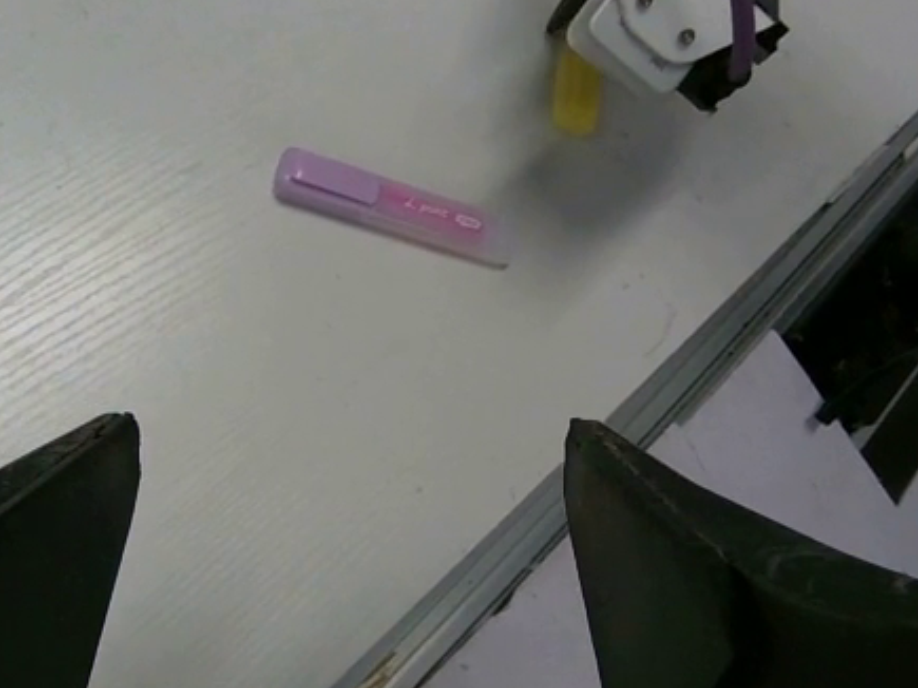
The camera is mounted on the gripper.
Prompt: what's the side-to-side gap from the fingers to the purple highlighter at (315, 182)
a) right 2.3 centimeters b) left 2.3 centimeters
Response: b

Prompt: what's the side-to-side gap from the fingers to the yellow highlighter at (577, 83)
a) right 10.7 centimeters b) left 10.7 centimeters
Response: a

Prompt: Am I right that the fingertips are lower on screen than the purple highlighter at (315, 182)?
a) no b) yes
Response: b

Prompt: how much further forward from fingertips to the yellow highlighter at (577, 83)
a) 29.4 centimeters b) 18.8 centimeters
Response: a

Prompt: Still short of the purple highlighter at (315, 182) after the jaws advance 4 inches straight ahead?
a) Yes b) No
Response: a

